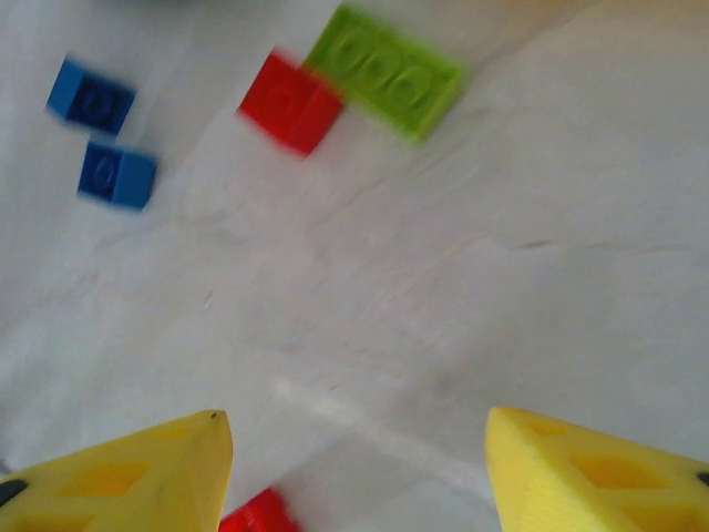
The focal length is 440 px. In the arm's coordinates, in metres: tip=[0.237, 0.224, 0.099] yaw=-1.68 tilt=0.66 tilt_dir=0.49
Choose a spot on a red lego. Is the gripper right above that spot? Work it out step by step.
Red lego: at (289, 102)
Going straight down, the gripper lands at: (444, 370)
Gap right in the image: about -0.055 m
Gap up in the image: about 0.111 m
Image right, in the arm's axes = (cos(yaw), sin(yaw)) = (cos(-1.68), sin(-1.68)) = (-0.109, -0.994)
Image up, in the arm's axes = (-sin(yaw), cos(yaw)) = (0.994, -0.109)
Move = gap right * image right + gap up * image up = -0.055 * (-0.109, -0.994) + 0.111 * (0.994, -0.109) = (0.116, 0.043) m
New position = tip + move = (0.237, 0.224) + (0.116, 0.043) = (0.353, 0.267) m
Length of the move = sqrt(0.116^2 + 0.043^2) = 0.124 m
Lined up (within 0.02 m)? 0.124 >= 0.02, so no
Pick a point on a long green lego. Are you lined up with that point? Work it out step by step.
Long green lego: at (382, 71)
Going straight down, the gripper lands at: (444, 370)
Gap right in the image: about -0.018 m
Gap up in the image: about 0.120 m
Image right, in the arm's axes = (cos(yaw), sin(yaw)) = (cos(-1.68), sin(-1.68)) = (-0.109, -0.994)
Image up, in the arm's axes = (-sin(yaw), cos(yaw)) = (0.994, -0.109)
Move = gap right * image right + gap up * image up = -0.018 * (-0.109, -0.994) + 0.120 * (0.994, -0.109) = (0.121, 0.005) m
New position = tip + move = (0.237, 0.224) + (0.121, 0.005) = (0.358, 0.229) m
Length of the move = sqrt(0.121^2 + 0.005^2) = 0.121 m
Lined up (within 0.02 m)? 0.121 >= 0.02, so no
